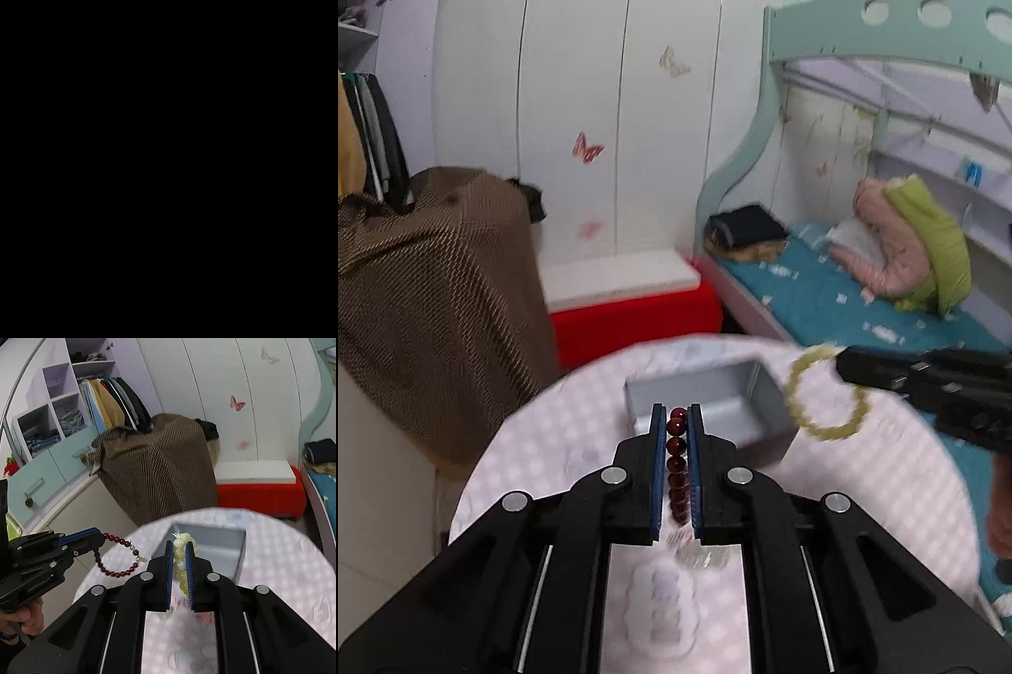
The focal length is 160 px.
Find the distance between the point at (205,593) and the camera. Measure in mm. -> 67
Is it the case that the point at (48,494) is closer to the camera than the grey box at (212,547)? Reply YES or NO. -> NO
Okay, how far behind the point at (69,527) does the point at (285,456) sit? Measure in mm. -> 282
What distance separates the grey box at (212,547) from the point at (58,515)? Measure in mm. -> 743
